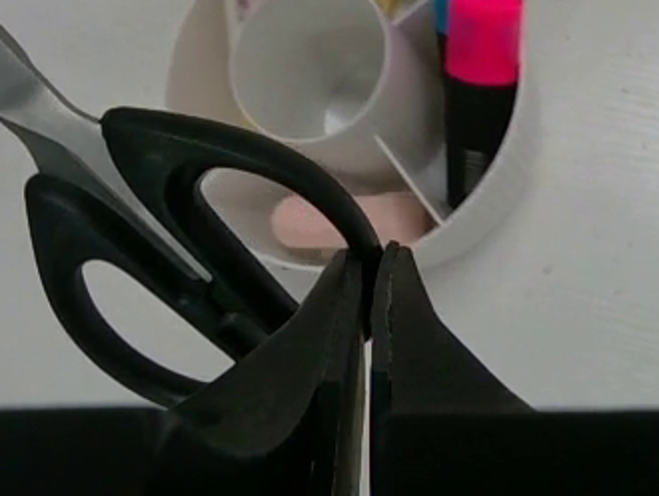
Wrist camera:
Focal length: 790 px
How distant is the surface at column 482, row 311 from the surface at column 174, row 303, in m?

0.236 m

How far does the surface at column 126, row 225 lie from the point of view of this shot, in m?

0.145 m

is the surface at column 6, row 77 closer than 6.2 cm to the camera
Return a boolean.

false

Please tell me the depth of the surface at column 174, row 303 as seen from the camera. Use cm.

15.1 cm

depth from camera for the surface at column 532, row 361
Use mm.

354 mm

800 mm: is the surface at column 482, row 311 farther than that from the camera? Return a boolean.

false

